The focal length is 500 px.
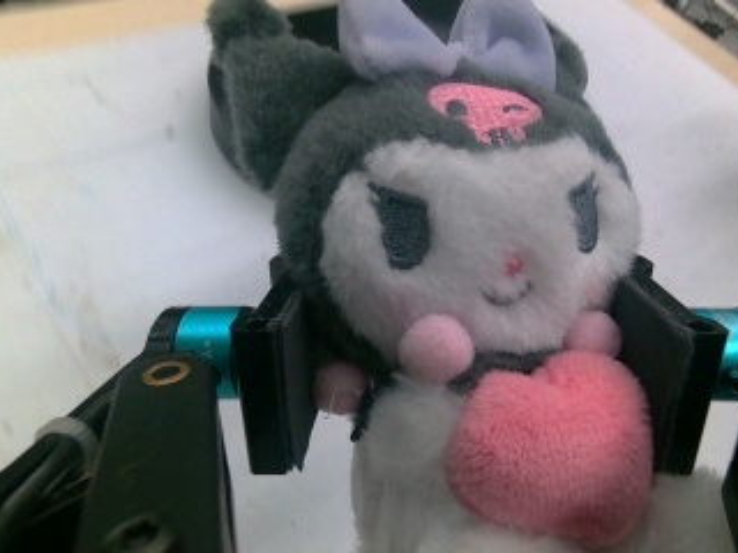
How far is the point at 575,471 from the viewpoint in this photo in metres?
0.062

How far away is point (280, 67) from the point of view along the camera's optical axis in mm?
91

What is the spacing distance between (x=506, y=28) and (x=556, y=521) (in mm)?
85

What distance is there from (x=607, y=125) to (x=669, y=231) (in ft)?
0.359

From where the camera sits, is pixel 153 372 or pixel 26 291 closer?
pixel 153 372

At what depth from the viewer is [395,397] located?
0.251 ft

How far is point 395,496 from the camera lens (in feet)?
0.240

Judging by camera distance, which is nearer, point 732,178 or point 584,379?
point 584,379

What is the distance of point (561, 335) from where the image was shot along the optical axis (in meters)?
0.078

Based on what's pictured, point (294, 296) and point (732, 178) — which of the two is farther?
point (732, 178)

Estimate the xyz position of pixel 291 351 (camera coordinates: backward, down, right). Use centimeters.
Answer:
(-8.0, 1.2, -1.2)

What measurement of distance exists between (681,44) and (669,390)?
0.600 meters

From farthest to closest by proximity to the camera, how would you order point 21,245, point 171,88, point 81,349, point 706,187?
point 706,187, point 171,88, point 21,245, point 81,349

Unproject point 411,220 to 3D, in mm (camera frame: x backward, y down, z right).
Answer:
(-75, -8, 7)

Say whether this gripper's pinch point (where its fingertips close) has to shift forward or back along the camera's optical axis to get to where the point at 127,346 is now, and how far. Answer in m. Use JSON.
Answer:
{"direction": "forward", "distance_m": 0.118}

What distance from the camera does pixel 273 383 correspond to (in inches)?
3.06

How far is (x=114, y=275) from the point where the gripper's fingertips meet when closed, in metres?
0.195

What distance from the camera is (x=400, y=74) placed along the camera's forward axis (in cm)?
8.6

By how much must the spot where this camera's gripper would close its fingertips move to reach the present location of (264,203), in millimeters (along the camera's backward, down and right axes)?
(-175, -48, -77)

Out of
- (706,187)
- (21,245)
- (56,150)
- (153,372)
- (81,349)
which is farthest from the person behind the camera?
(706,187)

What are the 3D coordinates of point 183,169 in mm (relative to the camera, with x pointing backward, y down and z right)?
(-290, -60, -103)

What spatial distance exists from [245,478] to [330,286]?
0.159 meters

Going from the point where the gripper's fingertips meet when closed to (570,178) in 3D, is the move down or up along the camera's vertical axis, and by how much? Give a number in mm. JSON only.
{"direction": "up", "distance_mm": 23}

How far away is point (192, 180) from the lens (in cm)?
28.7

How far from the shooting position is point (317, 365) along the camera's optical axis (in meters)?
0.089

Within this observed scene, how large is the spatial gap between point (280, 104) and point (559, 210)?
52 millimetres

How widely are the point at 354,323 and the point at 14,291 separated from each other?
0.219m
